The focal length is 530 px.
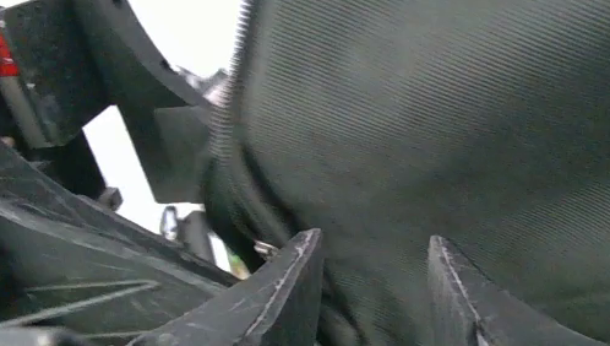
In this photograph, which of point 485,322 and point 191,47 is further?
point 191,47

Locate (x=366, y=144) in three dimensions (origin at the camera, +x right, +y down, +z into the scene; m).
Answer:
(0.019, -0.008, 0.155)

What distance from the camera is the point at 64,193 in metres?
0.166

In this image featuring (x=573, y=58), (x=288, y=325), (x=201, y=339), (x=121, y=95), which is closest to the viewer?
(x=201, y=339)

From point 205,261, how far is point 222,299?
7.9 centimetres

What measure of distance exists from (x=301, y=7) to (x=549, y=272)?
4.25 inches

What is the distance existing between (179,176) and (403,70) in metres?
0.138

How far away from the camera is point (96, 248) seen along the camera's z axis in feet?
0.536

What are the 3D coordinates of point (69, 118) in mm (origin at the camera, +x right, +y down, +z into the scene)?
(-89, -21, 219)

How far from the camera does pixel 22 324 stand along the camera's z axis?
17.5 cm

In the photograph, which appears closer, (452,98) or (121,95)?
(452,98)

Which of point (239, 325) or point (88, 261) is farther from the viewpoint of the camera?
point (88, 261)

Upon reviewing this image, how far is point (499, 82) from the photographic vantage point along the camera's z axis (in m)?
0.137

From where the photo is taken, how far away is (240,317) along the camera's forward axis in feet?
0.291

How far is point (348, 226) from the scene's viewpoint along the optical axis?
17.5cm

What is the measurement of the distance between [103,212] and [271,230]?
0.167 ft

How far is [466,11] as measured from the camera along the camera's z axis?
5.41 inches

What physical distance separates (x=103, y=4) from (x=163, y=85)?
0.124 feet

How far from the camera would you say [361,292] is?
0.186m

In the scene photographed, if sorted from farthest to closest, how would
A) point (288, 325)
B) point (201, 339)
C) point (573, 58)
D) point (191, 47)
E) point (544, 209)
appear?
1. point (191, 47)
2. point (544, 209)
3. point (573, 58)
4. point (288, 325)
5. point (201, 339)

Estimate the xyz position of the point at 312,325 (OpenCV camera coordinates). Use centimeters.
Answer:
(0.2, 3.8, 13.4)

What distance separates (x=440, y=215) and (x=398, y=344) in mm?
48

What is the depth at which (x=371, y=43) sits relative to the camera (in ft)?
0.477
